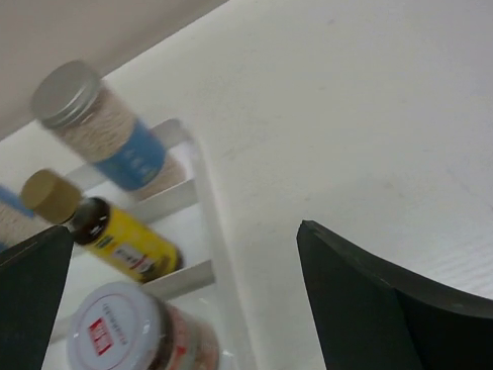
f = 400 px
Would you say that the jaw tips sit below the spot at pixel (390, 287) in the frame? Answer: no
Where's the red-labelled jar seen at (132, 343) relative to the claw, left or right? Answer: left
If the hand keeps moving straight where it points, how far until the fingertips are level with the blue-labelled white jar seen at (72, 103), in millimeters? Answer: 142 millimeters
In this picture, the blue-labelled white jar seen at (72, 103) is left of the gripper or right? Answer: left
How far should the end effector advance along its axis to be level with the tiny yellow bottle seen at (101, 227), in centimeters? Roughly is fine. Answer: 7 centimeters
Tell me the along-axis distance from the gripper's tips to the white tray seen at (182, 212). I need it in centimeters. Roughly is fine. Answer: 14 centimeters
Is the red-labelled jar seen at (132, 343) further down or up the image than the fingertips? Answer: down
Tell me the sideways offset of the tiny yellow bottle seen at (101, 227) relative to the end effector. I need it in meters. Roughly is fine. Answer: left: 0.06 meters
